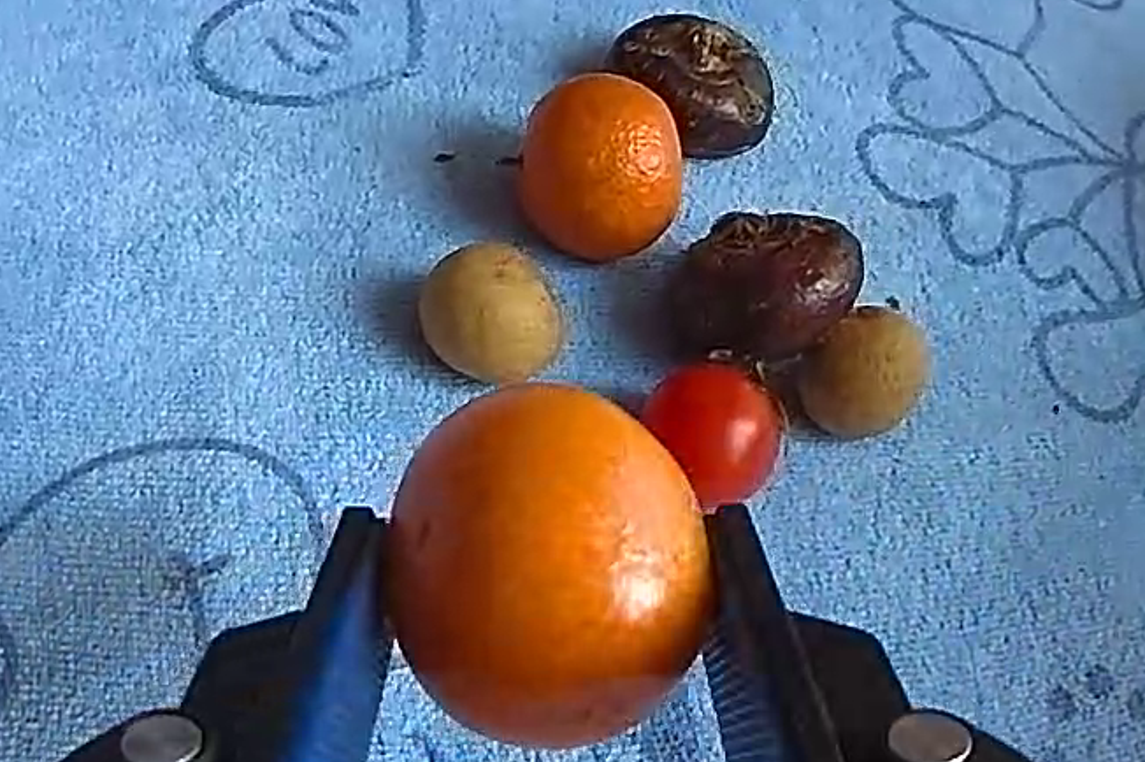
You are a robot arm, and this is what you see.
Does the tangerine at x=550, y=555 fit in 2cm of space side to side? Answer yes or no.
no
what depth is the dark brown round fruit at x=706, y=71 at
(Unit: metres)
0.260m
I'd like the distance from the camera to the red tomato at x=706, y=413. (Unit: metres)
0.192m
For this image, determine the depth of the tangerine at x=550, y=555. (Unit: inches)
4.0in
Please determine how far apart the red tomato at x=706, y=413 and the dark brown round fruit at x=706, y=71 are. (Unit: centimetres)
10.1cm
